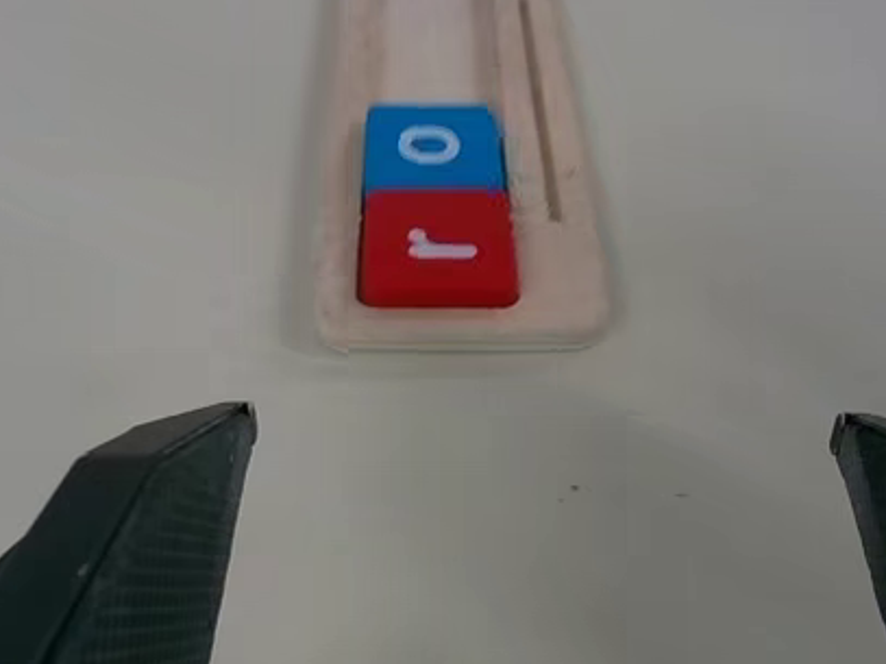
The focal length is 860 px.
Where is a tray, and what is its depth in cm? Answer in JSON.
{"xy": [445, 9], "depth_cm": 26.4}
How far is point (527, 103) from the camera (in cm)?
23.4
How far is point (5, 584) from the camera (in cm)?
6.1
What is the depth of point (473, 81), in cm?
24.1
